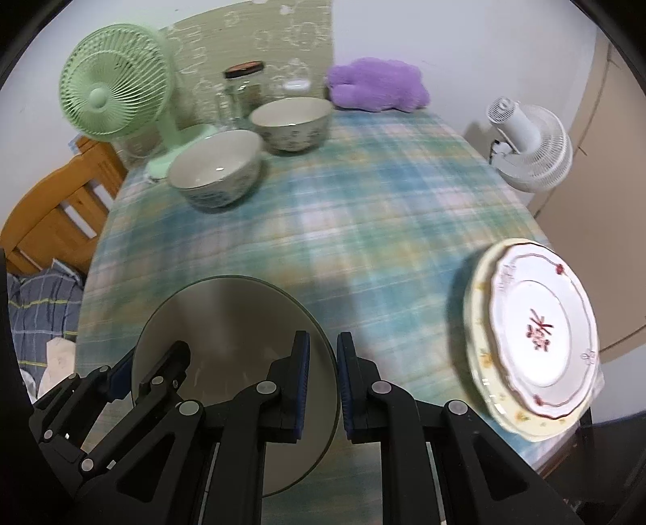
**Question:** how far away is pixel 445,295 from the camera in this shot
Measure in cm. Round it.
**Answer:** about 23 cm

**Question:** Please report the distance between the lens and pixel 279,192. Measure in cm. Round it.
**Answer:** about 31 cm

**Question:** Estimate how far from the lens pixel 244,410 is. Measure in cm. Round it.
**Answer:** about 6 cm

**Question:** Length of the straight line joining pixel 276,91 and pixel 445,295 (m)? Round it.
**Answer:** about 0.45 m

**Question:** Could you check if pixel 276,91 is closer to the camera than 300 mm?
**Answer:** no

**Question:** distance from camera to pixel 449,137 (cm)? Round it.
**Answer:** about 38 cm

